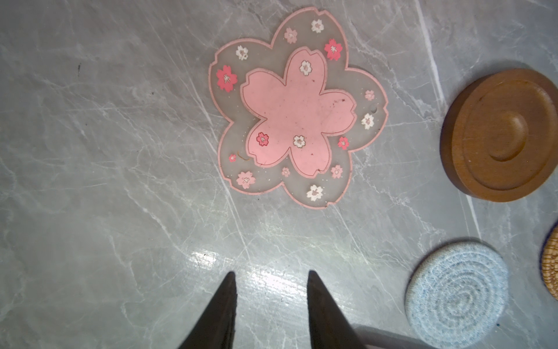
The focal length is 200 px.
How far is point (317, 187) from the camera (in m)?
0.177
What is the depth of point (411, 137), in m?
0.178
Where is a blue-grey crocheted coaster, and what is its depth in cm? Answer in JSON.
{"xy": [456, 297], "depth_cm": 19.5}
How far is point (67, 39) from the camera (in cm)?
15.3
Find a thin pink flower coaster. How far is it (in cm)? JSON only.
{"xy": [303, 108], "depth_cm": 16.8}
